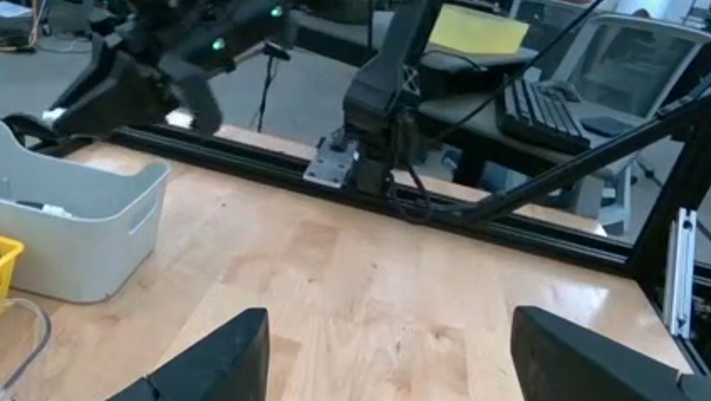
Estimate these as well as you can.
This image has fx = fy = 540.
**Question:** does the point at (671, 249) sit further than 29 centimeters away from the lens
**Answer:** Yes

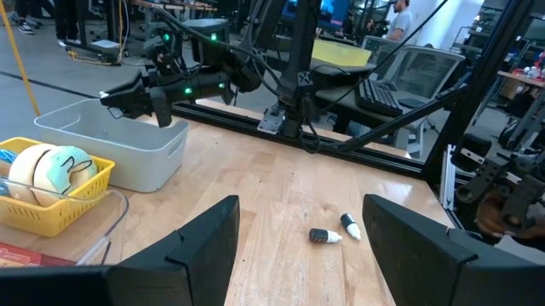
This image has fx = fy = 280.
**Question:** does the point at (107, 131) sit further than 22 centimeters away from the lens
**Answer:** Yes

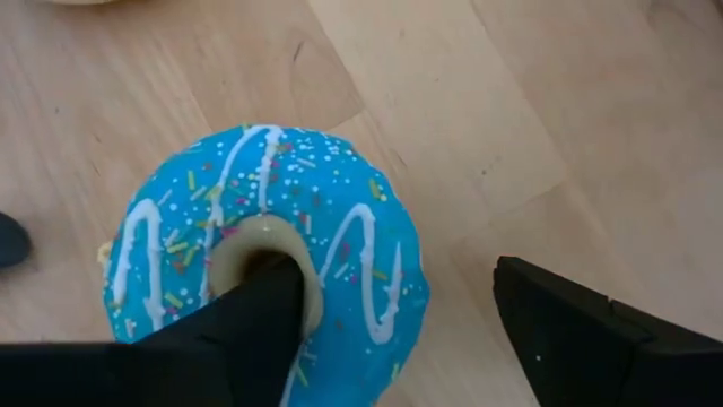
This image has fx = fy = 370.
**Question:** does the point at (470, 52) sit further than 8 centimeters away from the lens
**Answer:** Yes

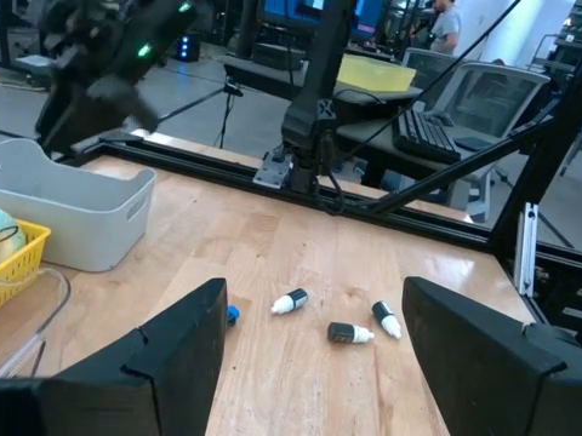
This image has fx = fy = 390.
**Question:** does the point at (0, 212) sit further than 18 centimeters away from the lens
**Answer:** Yes

